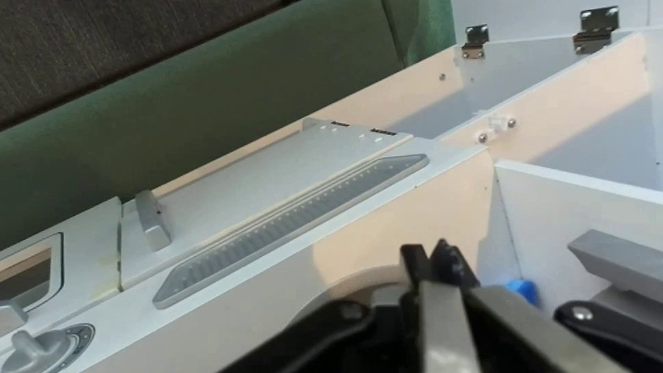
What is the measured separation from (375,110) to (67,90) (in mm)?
620

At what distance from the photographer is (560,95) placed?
437mm

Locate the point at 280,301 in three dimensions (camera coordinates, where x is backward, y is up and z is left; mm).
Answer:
(-277, -64, 29)

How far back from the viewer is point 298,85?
2.259 feet

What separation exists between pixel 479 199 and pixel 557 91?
7.17 inches

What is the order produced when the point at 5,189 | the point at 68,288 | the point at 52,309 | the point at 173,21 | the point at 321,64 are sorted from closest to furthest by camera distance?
the point at 52,309
the point at 68,288
the point at 5,189
the point at 321,64
the point at 173,21

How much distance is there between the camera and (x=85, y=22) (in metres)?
0.949

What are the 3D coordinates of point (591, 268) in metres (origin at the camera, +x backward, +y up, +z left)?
(-0.247, -0.041, -0.131)

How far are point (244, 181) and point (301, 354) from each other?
0.366m

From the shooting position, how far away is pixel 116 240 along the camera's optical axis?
1.419 feet

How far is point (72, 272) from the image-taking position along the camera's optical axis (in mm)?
400

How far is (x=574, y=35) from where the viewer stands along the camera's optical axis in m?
0.536

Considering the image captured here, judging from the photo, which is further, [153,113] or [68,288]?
[153,113]

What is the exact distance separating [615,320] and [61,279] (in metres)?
0.396

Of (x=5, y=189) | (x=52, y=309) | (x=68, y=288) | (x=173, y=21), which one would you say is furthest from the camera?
(x=173, y=21)

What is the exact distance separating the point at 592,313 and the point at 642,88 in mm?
445

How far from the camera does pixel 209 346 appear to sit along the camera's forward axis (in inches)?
10.51

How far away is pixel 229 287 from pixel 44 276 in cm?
28.9

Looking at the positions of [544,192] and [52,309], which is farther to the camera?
[52,309]

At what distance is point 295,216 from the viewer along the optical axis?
323 mm

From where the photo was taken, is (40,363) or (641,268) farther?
(40,363)

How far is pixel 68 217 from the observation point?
61.7 cm

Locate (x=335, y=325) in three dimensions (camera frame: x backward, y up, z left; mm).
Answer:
(-109, -31, -1)
